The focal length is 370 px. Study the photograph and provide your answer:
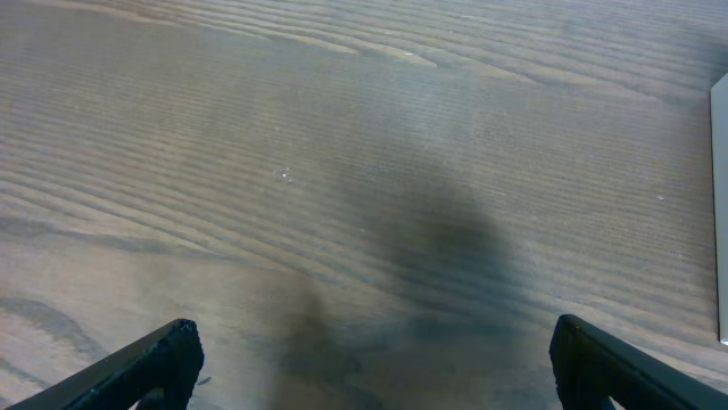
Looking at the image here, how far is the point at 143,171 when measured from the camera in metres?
0.234

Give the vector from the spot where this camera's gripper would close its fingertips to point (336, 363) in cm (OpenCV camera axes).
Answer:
(-1.4, 4.1, 8.1)

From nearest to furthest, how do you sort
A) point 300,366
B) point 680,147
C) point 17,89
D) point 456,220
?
point 300,366 < point 456,220 < point 680,147 < point 17,89

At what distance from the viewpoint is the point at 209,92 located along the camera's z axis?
0.879 feet

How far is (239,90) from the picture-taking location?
269 millimetres

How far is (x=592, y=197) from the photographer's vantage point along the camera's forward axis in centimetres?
21.8

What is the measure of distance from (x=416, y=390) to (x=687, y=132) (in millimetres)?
242

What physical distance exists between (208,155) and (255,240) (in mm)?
73

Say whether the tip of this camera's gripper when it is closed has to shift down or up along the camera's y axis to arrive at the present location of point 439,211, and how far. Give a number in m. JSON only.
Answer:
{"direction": "up", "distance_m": 0.031}

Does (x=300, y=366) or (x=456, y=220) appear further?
(x=456, y=220)

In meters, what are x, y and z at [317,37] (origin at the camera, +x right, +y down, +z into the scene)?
(-0.039, -0.136, 0.297)

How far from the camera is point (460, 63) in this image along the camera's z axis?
278 millimetres

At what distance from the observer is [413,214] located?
215 mm

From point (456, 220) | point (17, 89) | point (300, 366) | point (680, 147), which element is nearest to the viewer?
point (300, 366)

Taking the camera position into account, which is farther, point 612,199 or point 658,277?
point 612,199

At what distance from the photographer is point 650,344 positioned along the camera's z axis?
0.177m

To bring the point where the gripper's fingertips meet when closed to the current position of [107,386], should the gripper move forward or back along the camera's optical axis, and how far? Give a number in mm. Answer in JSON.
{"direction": "back", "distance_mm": 32}

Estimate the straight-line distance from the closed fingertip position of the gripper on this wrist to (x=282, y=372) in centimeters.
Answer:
9.9

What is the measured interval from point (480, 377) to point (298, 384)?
3.35 inches

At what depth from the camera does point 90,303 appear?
19.2cm

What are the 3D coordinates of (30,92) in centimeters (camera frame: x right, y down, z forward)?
(-25.0, -8.4, 27.1)

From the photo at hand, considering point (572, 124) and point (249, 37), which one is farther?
point (249, 37)

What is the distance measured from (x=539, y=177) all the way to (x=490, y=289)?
0.082m

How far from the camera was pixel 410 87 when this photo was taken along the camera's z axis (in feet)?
0.875

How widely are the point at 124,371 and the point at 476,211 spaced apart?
0.185m

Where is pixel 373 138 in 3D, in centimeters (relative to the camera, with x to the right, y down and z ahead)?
(0.4, -4.5, 24.4)

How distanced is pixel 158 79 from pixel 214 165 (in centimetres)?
10.1
